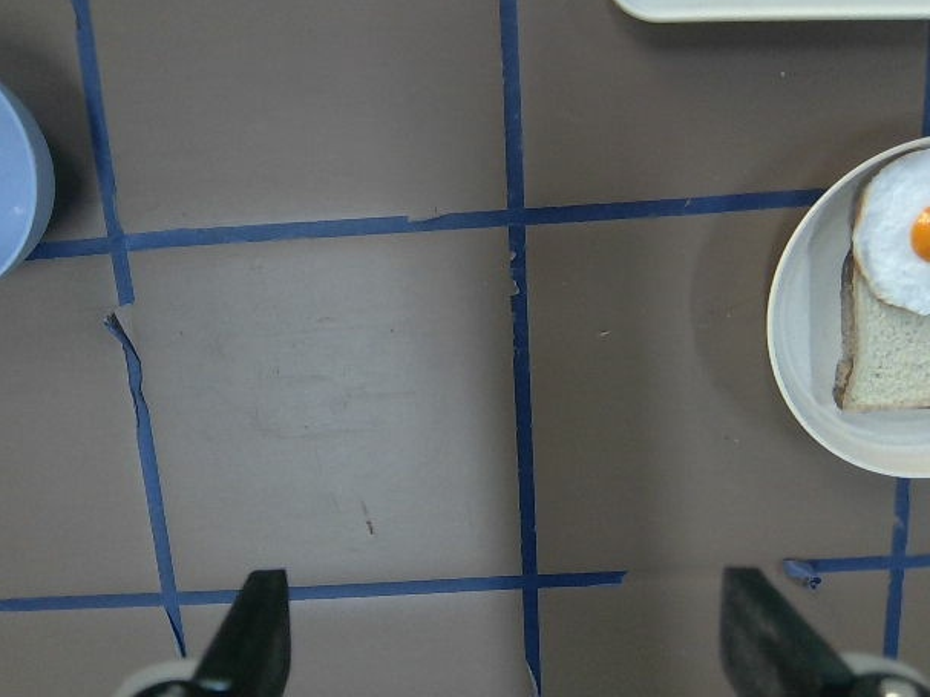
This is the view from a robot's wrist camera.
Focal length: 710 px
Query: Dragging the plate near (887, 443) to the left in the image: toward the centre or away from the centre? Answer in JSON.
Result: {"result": "toward the centre"}
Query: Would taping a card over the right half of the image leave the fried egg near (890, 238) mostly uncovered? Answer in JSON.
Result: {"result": "no"}
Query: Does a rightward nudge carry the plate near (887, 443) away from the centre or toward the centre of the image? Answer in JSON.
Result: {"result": "away from the centre"}
